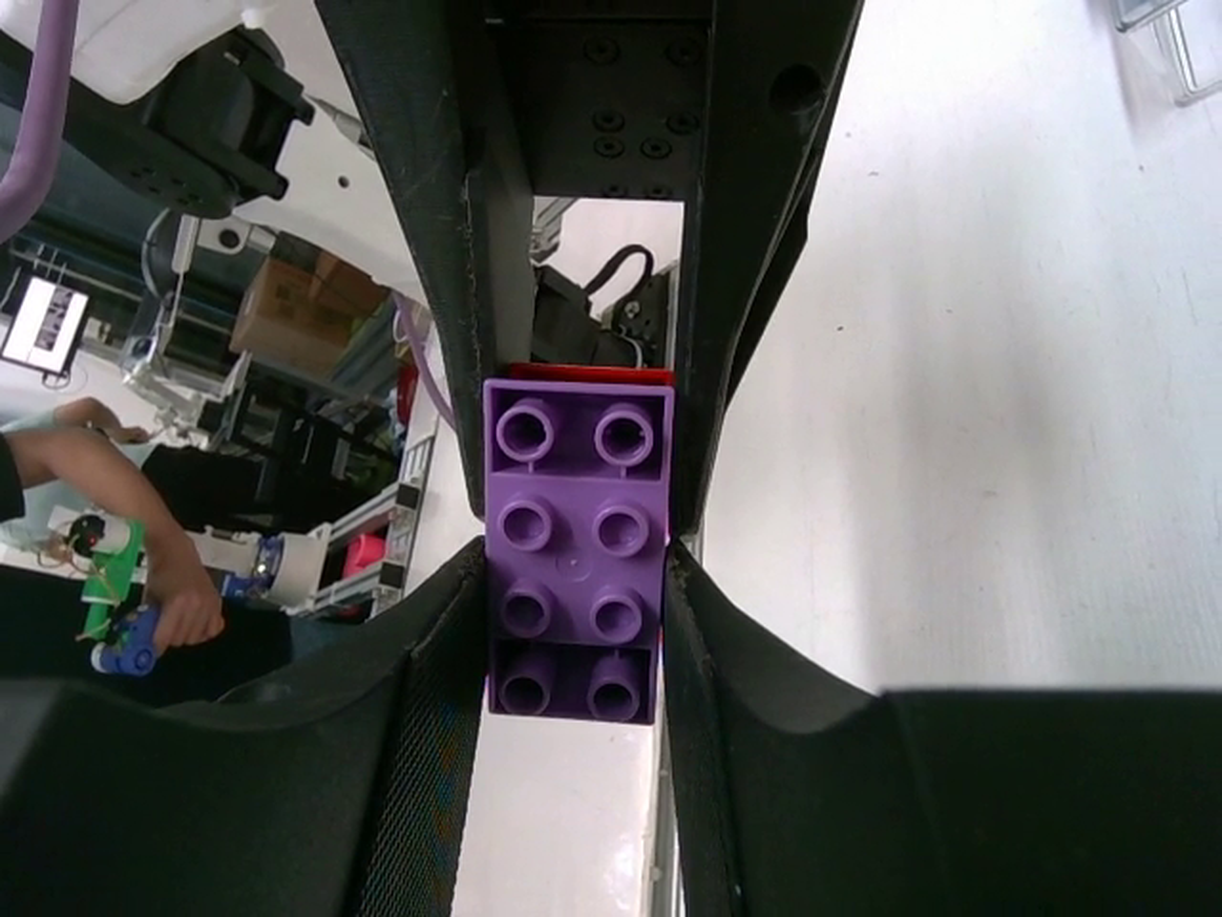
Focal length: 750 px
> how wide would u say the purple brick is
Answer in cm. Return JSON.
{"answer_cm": 3.1}
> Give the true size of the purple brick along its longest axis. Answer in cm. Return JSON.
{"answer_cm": 6.3}
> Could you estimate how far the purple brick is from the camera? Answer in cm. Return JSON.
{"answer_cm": 13.4}
